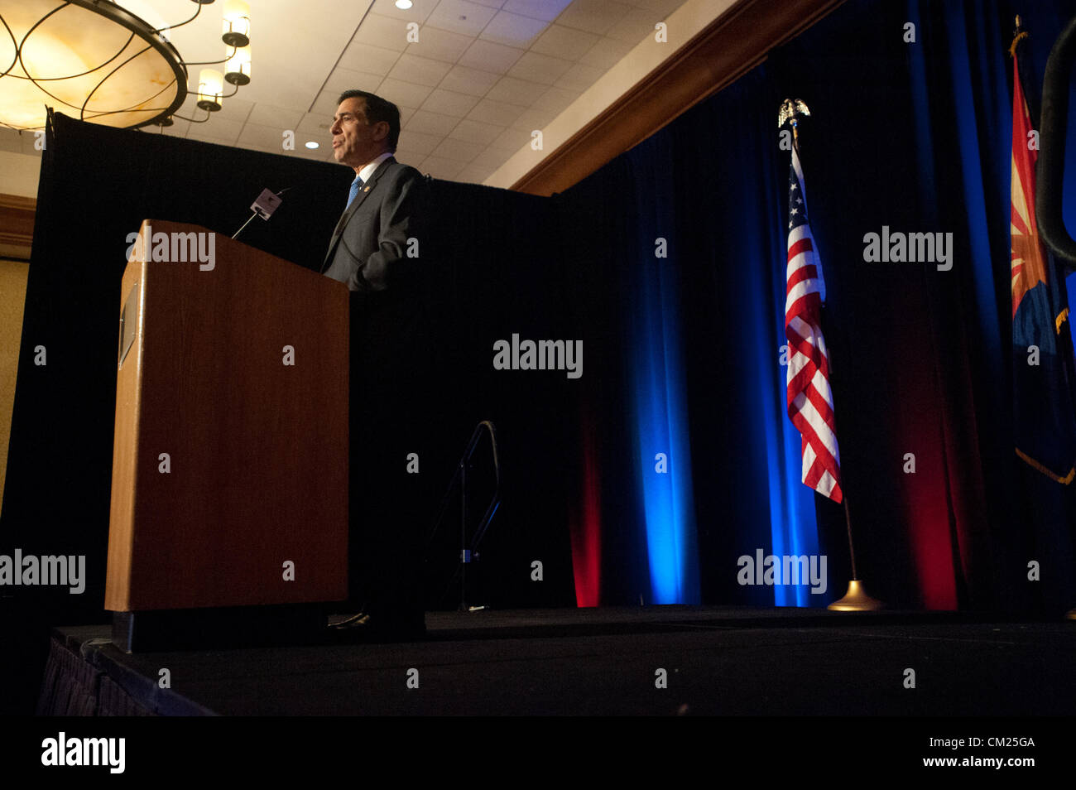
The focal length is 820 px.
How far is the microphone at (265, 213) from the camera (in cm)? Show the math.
Edge pixels: (231, 238), (291, 189)
True size across the line of sight ~ 16.3 cm
Size in the image = sqrt((291 - 231)**2 + (238 - 189)**2) = 77 px
Depth = focal length * true size / size in the image = 820 * 16.3 / 77 = 173.6 cm
